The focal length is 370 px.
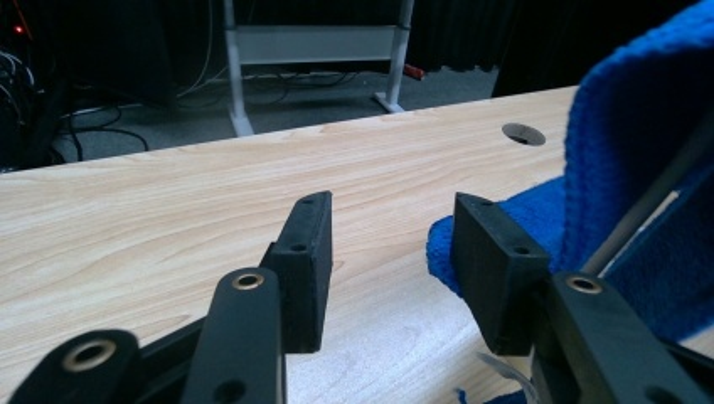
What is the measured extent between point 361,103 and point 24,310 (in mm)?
1748

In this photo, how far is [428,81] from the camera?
2.229 metres

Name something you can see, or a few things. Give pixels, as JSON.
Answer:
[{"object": "cloth", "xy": [640, 159]}, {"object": "thin rod", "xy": [654, 197]}]

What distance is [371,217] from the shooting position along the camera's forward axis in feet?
0.928

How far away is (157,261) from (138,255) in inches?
0.55

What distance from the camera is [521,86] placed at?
1395mm

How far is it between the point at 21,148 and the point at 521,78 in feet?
5.461

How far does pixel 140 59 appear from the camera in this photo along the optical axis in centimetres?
125.7

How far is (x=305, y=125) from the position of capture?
1.616m

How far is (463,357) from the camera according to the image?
0.672ft

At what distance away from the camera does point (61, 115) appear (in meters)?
1.356

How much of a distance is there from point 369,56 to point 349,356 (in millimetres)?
1649

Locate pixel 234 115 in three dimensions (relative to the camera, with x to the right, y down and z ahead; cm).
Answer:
(-50.6, -36.1, 150.7)

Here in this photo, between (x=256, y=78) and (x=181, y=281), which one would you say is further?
(x=256, y=78)

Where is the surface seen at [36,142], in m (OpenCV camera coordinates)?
(-1.003, -0.189, 1.132)

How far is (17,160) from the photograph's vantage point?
1.063 metres

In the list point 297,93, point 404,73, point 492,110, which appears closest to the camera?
point 492,110
